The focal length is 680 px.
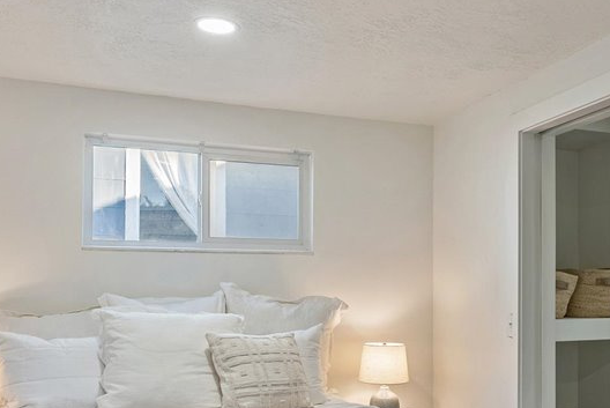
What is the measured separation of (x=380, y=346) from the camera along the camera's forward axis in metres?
3.64

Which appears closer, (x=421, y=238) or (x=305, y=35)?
(x=305, y=35)

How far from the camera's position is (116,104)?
12.6ft

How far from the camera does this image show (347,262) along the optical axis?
4.02m

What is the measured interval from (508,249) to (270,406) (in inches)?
53.3

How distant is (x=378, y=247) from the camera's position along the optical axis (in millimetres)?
4069

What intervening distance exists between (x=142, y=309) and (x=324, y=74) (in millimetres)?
1438

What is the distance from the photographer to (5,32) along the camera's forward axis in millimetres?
3053

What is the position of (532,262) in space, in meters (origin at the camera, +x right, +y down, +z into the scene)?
(1.08, 0.28, 3.12)

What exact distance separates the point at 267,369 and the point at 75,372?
0.84 meters

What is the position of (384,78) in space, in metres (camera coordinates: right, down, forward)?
(0.40, -0.59, 3.38)

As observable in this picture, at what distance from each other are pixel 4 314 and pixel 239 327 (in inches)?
42.6

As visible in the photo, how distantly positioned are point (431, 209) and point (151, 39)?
1.92 m

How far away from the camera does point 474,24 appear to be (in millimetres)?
2681

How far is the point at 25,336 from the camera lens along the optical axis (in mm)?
3225

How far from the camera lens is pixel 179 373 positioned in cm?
299

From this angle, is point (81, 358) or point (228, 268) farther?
point (228, 268)

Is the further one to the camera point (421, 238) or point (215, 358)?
point (421, 238)

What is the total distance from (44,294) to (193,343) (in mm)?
935

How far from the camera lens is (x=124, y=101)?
151 inches

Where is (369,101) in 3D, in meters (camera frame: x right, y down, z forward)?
(0.36, -0.54, 3.79)
